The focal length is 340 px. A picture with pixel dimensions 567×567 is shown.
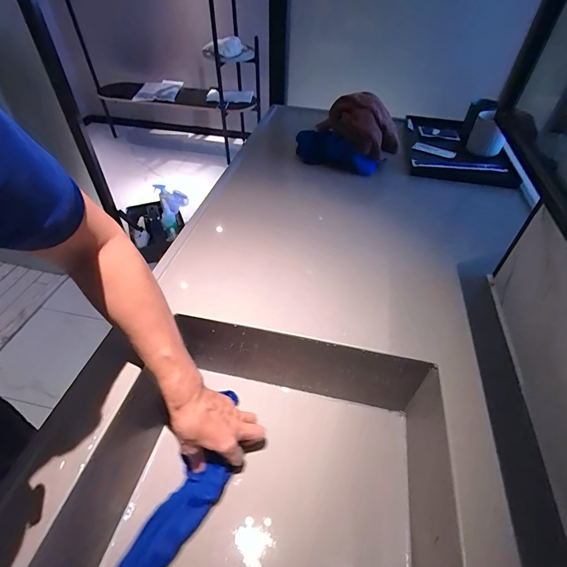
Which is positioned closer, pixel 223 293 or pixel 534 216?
pixel 534 216

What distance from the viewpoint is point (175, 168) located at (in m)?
2.542

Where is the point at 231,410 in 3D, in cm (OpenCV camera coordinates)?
(-7.0, 17.1, 46.1)

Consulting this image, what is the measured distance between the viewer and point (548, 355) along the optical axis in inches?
16.20

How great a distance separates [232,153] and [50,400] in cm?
203.3

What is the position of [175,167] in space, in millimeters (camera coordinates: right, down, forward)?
(-800, -861, 2544)

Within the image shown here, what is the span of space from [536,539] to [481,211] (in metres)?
0.700

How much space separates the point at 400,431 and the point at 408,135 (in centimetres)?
85.8

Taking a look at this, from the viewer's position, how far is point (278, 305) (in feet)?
3.033

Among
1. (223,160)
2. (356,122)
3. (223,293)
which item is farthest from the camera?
(223,160)

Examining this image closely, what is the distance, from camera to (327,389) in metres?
0.542

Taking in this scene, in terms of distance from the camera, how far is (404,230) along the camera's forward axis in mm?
977

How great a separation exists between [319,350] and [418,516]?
0.977 feet

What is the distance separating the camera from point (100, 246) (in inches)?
13.19

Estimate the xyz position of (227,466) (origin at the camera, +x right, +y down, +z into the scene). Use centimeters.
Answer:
(-7.7, 25.0, 46.8)

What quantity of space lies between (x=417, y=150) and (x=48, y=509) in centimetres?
102.8

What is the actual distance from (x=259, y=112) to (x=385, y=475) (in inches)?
96.34

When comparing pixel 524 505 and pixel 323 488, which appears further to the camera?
pixel 323 488

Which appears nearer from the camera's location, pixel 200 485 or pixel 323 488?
pixel 200 485

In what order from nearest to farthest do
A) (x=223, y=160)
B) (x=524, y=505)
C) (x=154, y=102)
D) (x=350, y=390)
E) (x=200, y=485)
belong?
(x=524, y=505) → (x=200, y=485) → (x=350, y=390) → (x=154, y=102) → (x=223, y=160)

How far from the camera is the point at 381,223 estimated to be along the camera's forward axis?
3.309 ft

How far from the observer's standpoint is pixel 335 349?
46.3 centimetres

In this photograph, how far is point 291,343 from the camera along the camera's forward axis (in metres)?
0.480
